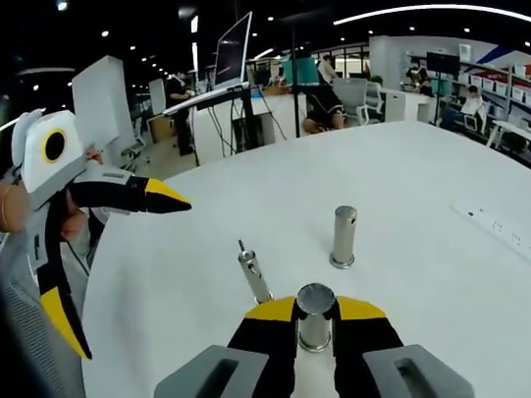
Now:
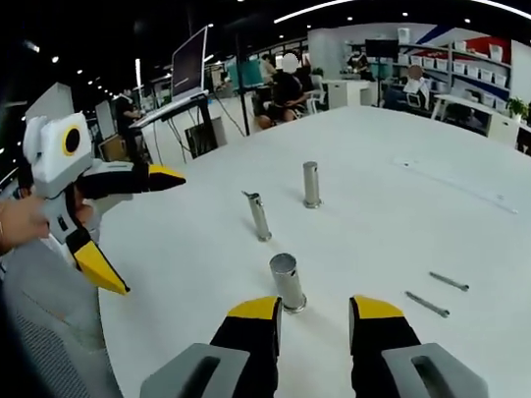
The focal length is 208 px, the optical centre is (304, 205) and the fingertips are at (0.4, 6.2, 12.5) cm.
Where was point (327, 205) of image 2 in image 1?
[360, 262]
